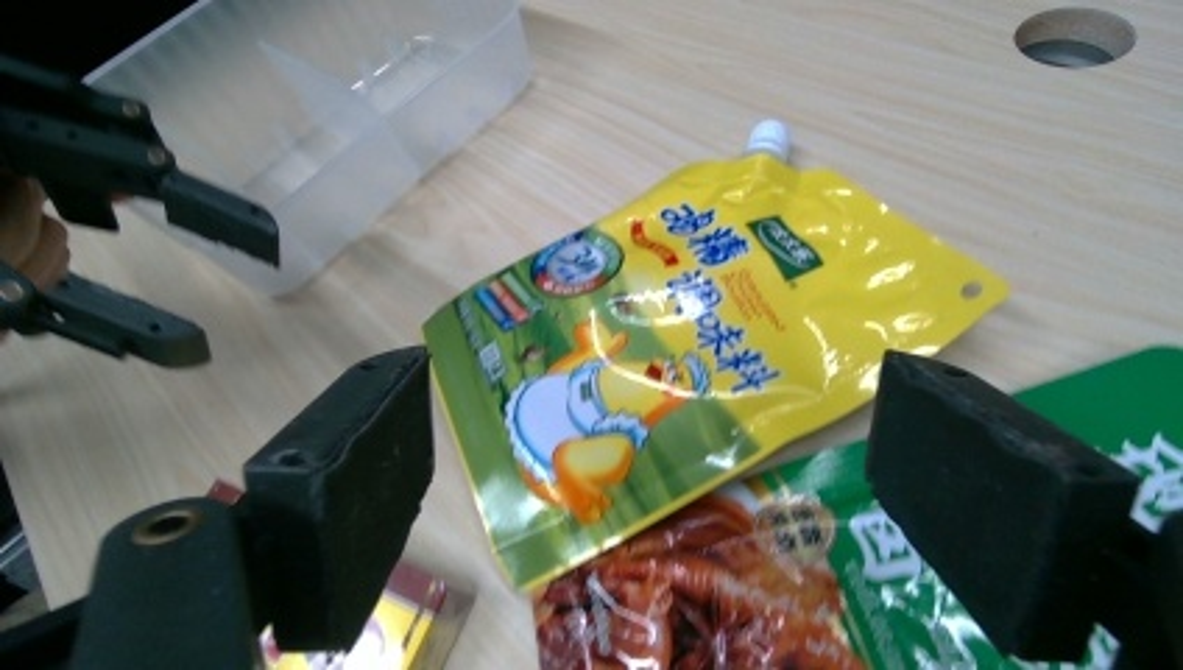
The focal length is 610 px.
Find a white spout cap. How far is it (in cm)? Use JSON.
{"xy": [771, 140], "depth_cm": 28.4}
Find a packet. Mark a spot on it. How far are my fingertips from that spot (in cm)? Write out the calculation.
Where the fingertips would meet: at (639, 370), depth ≈ 11.2 cm
Packet: at (676, 341), depth ≈ 23.6 cm
Forward = object depth − fingertip depth = 23.6 − 11.2 = 12.4 cm
Right of the fingertips ≈ 2.4 cm
Down from the fingertips ≈ -0.4 cm
Straight-line distance = √(forward² + right² + down²) = √(12.4² + 2.4² + (-0.4)²) = 12.6 cm
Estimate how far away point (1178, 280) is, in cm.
22.2
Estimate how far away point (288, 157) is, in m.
0.408
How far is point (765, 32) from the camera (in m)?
0.361
